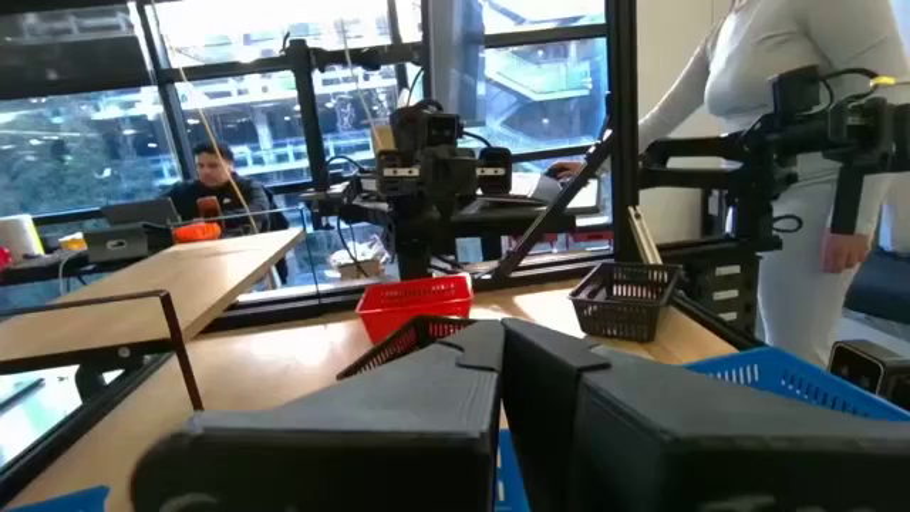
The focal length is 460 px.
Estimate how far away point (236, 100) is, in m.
3.29
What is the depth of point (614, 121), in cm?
76.0
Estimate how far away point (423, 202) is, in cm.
72.4
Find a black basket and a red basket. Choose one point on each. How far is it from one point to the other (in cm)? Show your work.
Black basket: at (424, 329), depth ≈ 57.5 cm
Red basket: at (424, 290), depth ≈ 69.8 cm
Gap across the image ≈ 4.1 cm
Depth gap = 69.8 - 57.5 = 12.3 cm
Distance = √(gap across the image² + depth gap²) = √(4.1² + 12.3²) = 13.0 cm
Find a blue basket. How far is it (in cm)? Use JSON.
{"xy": [762, 369], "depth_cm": 39.4}
